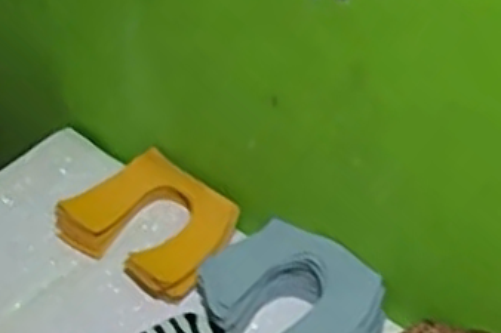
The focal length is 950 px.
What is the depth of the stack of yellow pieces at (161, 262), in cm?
92.6
